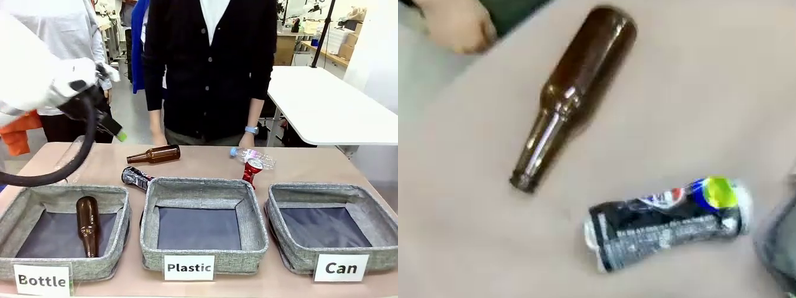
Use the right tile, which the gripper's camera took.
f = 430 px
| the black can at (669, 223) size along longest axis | 0.137 meters. |
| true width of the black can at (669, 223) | 0.045 meters. |
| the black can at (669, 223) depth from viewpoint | 0.332 meters. |
